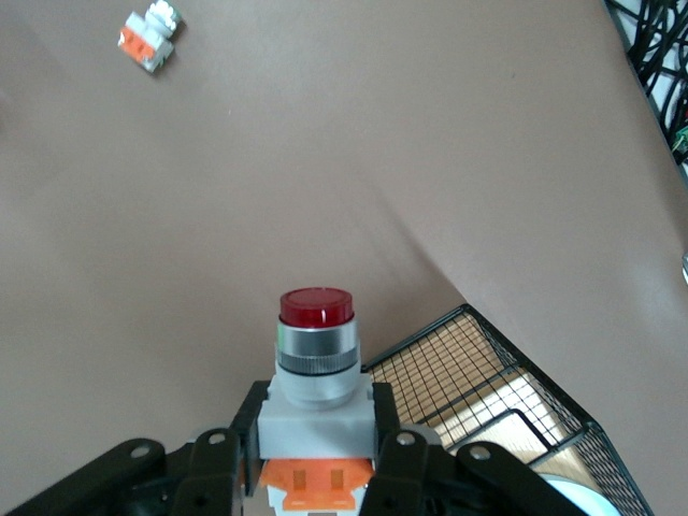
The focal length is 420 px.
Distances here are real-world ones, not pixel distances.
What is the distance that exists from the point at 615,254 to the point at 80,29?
0.650 meters

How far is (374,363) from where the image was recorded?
51.3cm

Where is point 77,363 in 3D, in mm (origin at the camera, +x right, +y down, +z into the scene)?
(-327, 123, 501)

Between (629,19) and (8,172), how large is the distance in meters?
0.698

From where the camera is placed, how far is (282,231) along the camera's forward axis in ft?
1.570

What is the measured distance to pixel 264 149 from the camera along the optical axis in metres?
0.458

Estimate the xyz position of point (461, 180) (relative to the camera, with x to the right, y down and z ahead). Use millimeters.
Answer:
(131, -95, 476)

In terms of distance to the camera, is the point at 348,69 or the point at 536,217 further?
the point at 536,217

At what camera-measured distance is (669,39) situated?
45.4 centimetres

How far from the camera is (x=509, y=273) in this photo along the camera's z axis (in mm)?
503

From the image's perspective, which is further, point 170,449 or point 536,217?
point 170,449

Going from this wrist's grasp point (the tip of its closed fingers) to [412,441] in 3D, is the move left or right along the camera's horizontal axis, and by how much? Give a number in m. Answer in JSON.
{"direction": "right", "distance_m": 0.028}

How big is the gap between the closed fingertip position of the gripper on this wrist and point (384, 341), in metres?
0.355

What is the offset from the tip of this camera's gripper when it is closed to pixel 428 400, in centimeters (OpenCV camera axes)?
(8.8, 7.0, 23.6)

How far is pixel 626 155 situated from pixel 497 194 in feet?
0.517

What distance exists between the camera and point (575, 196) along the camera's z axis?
1.600ft

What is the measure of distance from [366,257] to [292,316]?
1.198 ft

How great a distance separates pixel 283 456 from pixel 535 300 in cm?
45.9

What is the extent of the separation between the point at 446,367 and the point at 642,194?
319 millimetres

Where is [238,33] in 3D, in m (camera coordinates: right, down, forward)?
(-0.114, -0.239, 0.432)

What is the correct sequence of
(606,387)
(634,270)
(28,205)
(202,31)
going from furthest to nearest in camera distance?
(606,387), (634,270), (28,205), (202,31)

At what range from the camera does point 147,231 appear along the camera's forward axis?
471 mm

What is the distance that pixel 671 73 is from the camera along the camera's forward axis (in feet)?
1.535

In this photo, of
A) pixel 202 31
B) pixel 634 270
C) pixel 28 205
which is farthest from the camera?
pixel 634 270

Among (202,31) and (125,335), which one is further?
(125,335)

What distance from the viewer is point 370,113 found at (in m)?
0.456

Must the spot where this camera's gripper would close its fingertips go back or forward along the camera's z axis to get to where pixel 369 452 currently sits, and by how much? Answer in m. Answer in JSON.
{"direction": "back", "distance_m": 0.035}
